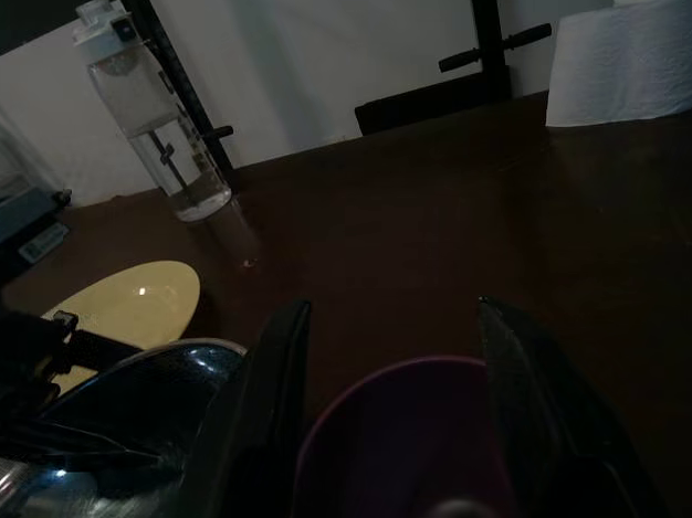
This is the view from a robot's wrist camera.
[INFO] pixel (151, 281) depth from viewpoint: 40 centimetres
[INFO] pixel (640, 122) → pixel (496, 182) length: 12 centimetres
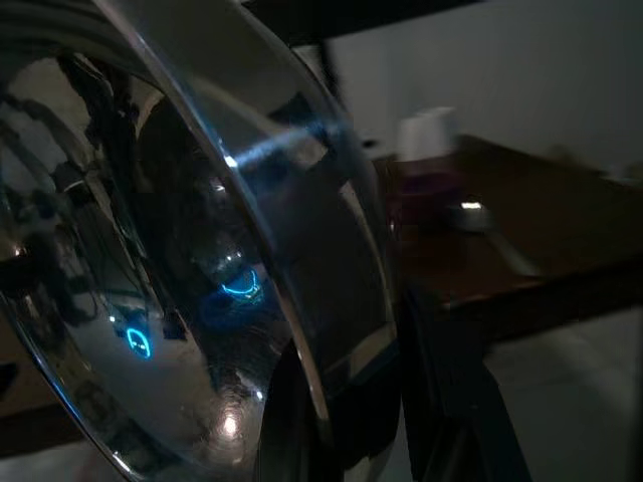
[INFO] pixel (179, 358) depth from viewpoint: 18 centimetres
[INFO] pixel (443, 402) → pixel (308, 355) length: 2 centimetres
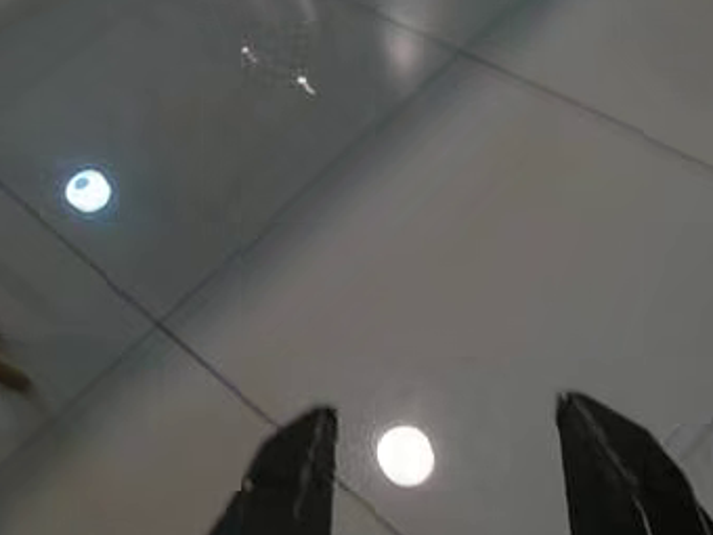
[INFO] pixel (684, 412) depth from viewpoint: 80 centimetres
[INFO] pixel (680, 126) → pixel (684, 412) length: 37 centimetres
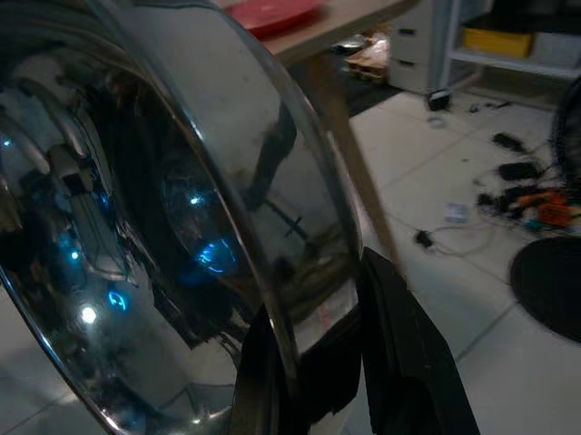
[INFO] pixel (433, 260) depth from viewpoint: 101 centimetres
[INFO] pixel (433, 260) → pixel (75, 49) length: 103 centimetres
